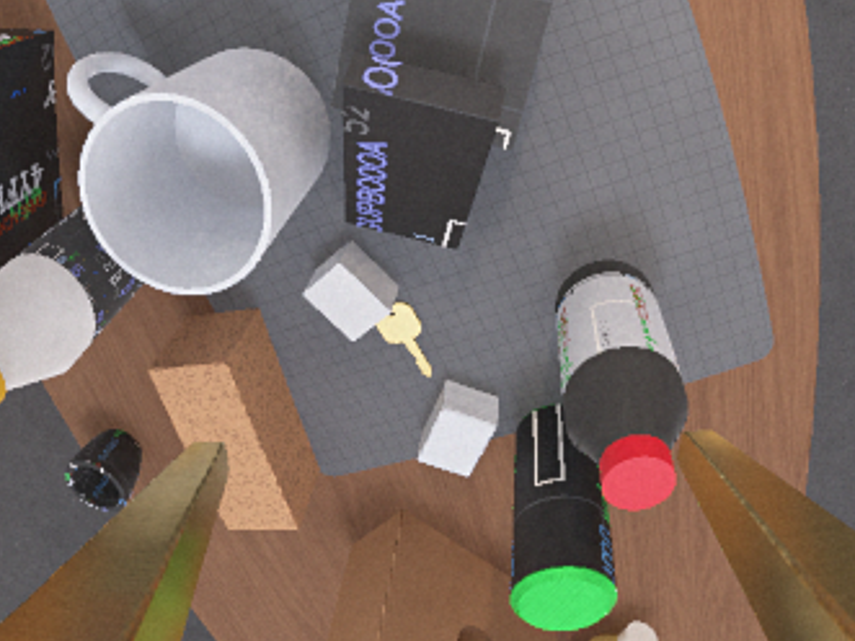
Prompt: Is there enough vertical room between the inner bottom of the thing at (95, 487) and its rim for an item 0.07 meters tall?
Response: no

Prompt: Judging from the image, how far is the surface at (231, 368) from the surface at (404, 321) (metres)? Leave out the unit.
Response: 0.10

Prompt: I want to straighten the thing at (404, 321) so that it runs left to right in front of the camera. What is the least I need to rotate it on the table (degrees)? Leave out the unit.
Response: 63

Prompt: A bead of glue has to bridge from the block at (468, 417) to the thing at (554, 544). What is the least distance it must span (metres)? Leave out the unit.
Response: 0.02

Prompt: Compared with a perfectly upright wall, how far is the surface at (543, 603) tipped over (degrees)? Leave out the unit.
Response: 90

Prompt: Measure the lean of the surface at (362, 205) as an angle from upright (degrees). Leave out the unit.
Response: 51

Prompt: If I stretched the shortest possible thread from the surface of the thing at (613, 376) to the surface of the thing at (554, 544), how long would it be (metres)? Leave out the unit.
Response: 0.04

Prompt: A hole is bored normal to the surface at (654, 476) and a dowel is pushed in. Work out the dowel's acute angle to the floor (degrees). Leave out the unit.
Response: 89

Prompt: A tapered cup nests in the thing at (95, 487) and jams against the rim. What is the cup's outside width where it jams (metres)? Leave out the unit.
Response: 0.04

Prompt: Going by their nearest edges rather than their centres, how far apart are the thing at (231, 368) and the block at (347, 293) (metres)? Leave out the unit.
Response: 0.05

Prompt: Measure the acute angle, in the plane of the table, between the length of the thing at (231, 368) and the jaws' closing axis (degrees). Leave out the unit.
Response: 78

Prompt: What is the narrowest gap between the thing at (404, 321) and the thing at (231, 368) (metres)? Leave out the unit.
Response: 0.07

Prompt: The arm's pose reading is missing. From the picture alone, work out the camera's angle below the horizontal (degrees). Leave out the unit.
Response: 58

